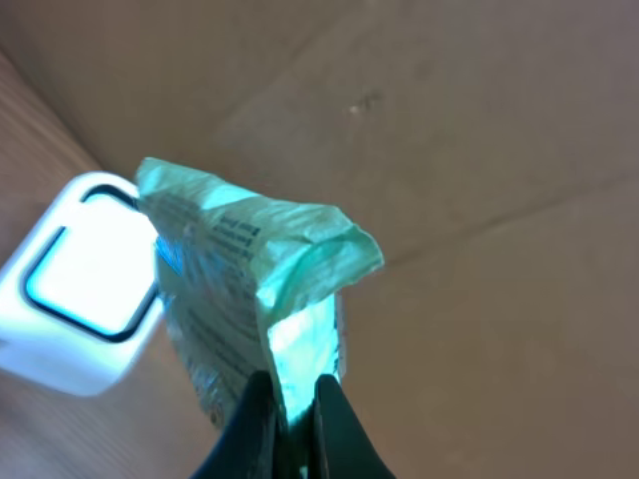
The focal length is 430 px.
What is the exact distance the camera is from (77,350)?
243 millimetres

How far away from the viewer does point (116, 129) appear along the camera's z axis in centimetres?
34.2

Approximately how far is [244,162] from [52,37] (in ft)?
0.606

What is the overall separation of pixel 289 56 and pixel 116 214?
5.52 inches

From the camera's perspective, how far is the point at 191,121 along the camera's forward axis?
304 millimetres

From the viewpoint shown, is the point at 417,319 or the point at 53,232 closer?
the point at 53,232

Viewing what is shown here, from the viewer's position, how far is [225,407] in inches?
4.64

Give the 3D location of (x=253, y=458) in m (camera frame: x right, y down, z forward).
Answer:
(-0.009, 0.031, 0.061)

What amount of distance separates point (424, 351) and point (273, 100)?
0.678 ft

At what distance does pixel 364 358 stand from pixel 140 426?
17.6 centimetres

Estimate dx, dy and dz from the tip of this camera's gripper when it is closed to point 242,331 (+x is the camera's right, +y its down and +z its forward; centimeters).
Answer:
(-1.4, -1.3, 0.4)

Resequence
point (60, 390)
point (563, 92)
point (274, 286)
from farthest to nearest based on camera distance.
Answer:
point (60, 390)
point (563, 92)
point (274, 286)

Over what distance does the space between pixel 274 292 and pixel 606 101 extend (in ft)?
0.614

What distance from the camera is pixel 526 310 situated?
0.869 feet

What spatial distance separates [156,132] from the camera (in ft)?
1.064

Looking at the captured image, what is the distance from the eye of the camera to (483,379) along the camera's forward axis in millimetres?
309

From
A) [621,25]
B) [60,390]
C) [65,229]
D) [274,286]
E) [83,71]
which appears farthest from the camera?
[83,71]

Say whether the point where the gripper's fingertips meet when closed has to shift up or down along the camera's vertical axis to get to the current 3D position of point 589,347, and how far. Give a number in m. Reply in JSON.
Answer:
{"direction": "down", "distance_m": 0.030}

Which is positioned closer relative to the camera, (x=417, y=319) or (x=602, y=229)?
(x=602, y=229)

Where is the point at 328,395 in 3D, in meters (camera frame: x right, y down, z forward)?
(0.002, 0.029, 0.080)

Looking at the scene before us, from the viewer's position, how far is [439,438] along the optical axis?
36.4cm

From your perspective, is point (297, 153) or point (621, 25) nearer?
point (621, 25)

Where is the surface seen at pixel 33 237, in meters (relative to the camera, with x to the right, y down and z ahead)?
(-0.158, -0.001, 0.233)

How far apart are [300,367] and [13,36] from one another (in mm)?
402

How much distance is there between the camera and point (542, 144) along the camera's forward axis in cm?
21.3

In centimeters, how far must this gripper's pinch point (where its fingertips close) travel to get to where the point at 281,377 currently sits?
1.7

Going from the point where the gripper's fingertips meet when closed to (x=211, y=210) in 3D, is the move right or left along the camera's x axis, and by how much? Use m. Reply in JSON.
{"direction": "left", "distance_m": 0.024}
